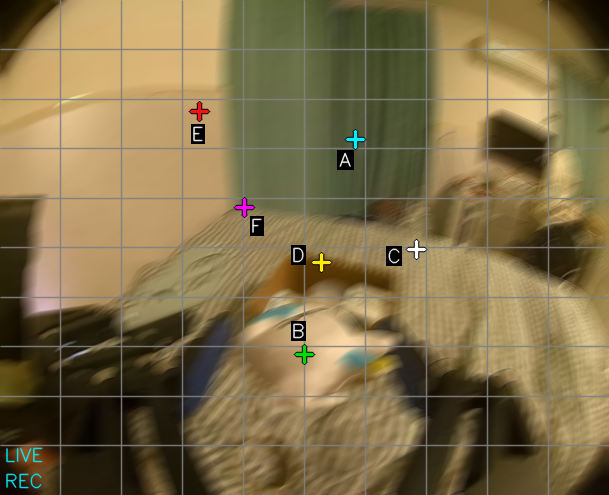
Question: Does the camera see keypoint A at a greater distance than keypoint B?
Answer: yes

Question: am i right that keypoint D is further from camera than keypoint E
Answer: no

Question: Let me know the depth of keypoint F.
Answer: about 1.087 metres

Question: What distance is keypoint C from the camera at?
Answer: about 0.640 metres

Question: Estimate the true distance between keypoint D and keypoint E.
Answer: about 0.647 metres

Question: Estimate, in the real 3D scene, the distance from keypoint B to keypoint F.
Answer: about 1.077 metres

